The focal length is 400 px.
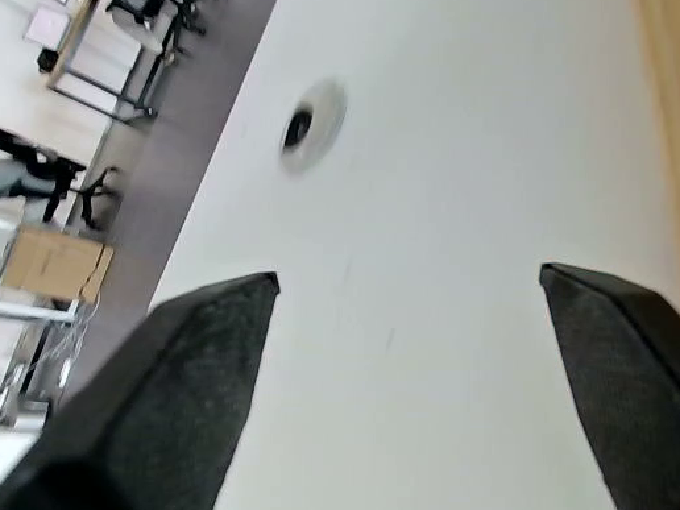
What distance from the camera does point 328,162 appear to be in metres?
0.247

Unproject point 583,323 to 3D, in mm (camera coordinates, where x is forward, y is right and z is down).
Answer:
(72, 47, 13)

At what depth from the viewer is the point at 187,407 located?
0.066 metres

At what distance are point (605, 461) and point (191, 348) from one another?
0.073m

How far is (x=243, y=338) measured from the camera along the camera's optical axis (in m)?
0.084

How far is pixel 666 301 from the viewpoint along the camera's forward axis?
6.1 cm

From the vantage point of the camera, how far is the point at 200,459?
0.068 metres

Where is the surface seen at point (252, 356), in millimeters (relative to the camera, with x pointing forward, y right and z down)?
(88, -19, 22)

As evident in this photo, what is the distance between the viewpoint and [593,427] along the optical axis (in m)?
0.069

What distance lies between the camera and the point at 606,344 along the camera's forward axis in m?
0.064

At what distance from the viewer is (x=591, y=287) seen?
0.069 metres

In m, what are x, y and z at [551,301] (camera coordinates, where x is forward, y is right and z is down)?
(0.085, 0.048, 0.010)

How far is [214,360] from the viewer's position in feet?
0.242
